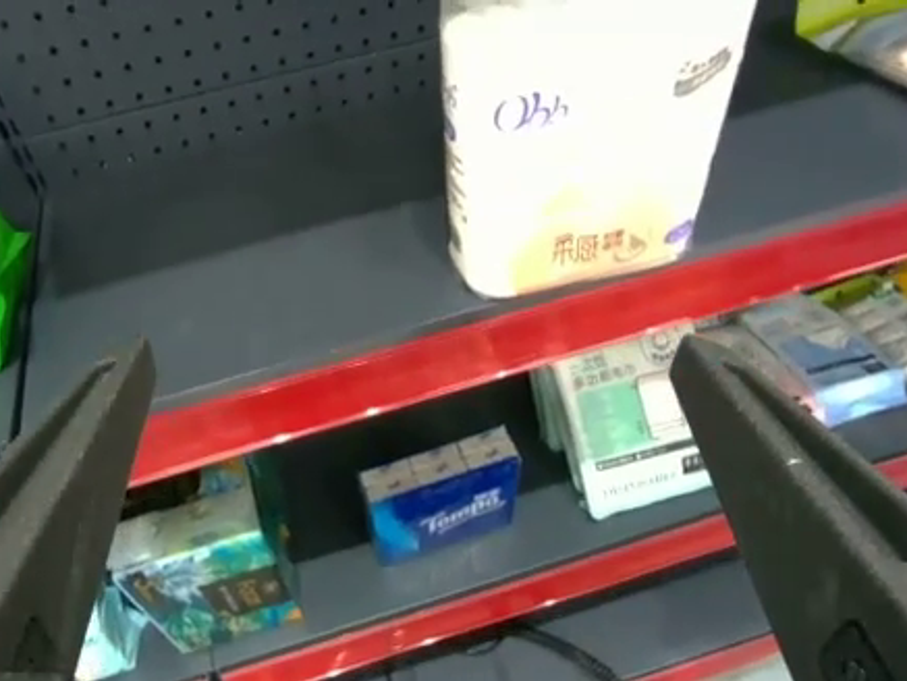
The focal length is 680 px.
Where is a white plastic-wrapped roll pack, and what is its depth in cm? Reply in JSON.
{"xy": [586, 82], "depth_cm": 34.4}
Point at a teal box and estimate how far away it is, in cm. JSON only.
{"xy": [198, 559], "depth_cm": 57.2}
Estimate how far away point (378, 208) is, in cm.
50.4
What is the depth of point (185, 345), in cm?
42.9
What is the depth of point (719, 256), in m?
0.444
